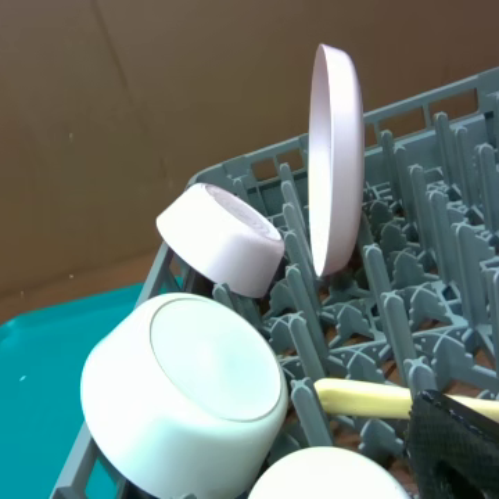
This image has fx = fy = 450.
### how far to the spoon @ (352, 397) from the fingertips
18.2 cm

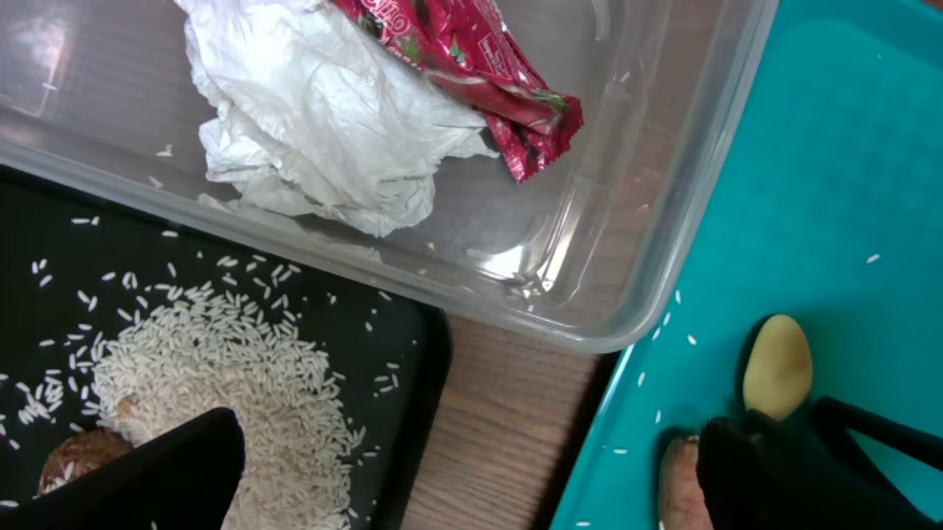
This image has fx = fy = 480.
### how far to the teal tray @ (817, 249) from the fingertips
23.2 cm

